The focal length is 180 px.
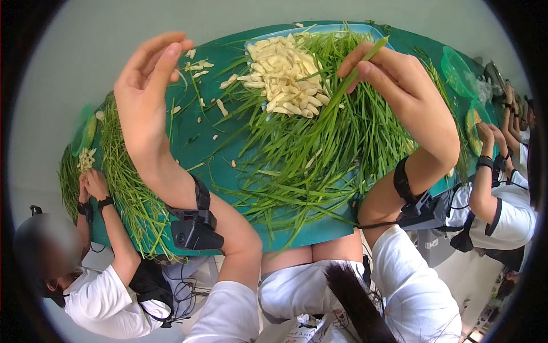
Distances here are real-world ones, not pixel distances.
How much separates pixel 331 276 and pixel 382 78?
12.40 inches

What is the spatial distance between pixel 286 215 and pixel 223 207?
135mm

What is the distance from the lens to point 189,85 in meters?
0.395

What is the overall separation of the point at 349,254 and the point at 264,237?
0.270 metres

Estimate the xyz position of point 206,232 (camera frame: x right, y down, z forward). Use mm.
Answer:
(-74, 71, 170)

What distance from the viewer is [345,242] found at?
44.3 cm

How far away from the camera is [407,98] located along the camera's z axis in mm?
96

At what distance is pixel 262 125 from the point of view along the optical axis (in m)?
0.341

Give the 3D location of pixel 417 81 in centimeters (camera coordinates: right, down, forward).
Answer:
(10.5, -6.4, 8.5)

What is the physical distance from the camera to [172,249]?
348 millimetres

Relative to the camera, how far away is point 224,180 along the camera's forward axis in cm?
36.1

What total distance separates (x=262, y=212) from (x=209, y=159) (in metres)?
0.164

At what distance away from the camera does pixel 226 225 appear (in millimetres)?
249

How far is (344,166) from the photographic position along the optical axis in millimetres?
321

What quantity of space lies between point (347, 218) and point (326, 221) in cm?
4.4

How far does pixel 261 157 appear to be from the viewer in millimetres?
344

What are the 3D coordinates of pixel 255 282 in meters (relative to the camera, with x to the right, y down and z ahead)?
(-0.033, 0.192, 0.245)
